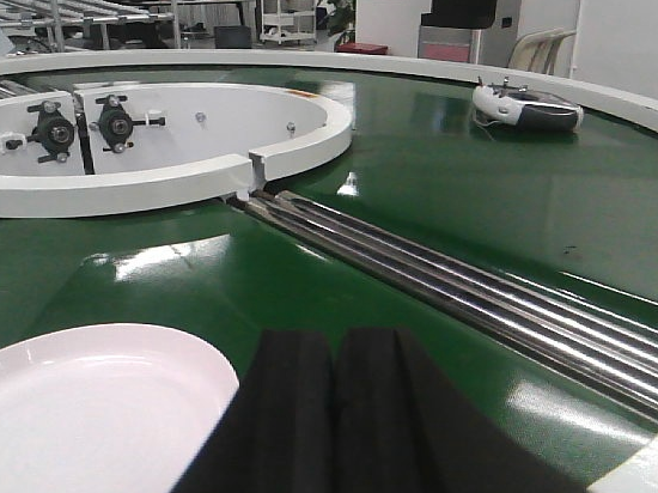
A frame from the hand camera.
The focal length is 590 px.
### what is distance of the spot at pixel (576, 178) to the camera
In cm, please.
I'd estimate 74 cm.

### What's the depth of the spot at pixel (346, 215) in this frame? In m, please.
The spot at pixel (346, 215) sits about 0.63 m away.

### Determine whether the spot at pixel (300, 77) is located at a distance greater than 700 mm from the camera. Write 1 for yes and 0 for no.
1

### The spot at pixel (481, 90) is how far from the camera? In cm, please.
Roughly 101 cm from the viewpoint.

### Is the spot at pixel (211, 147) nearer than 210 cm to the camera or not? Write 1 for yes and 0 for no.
1

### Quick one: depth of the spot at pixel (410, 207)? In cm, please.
66 cm from the camera.

